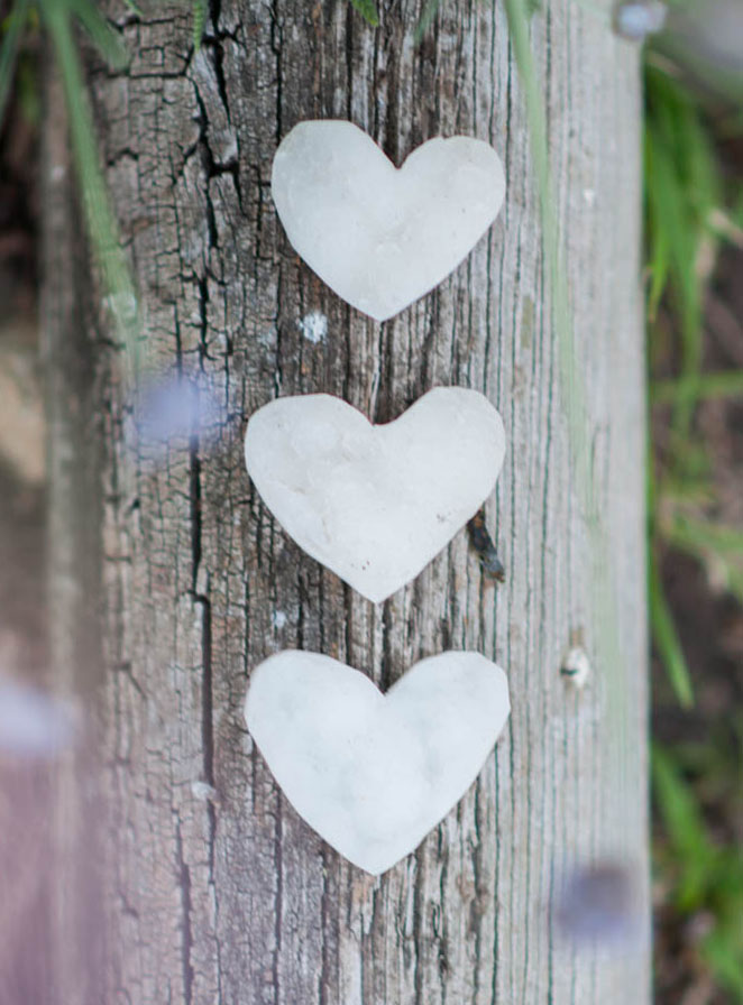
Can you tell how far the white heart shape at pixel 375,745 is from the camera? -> 7.1 inches
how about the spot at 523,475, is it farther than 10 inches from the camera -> No
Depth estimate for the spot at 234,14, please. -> 7.2 inches
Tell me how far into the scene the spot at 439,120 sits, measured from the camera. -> 7.3 inches
